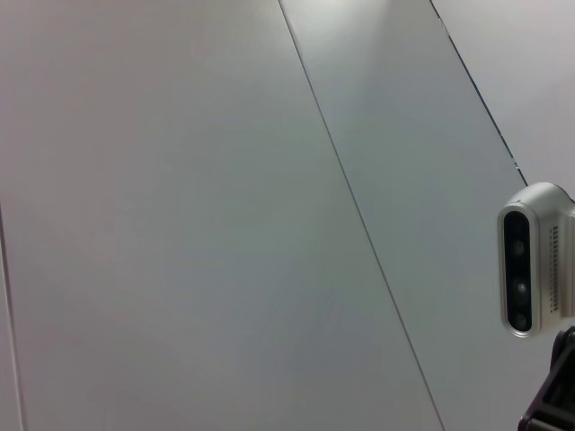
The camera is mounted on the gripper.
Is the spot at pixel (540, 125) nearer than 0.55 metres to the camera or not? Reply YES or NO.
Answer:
NO.
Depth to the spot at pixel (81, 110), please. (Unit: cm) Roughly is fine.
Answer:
53 centimetres.
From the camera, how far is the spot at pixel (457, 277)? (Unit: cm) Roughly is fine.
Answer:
71 centimetres.
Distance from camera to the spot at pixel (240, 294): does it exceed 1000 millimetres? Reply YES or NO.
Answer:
NO.
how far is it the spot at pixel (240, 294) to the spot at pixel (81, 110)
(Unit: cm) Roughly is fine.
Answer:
24 centimetres.
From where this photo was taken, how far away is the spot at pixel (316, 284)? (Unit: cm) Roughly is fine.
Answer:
59 centimetres.
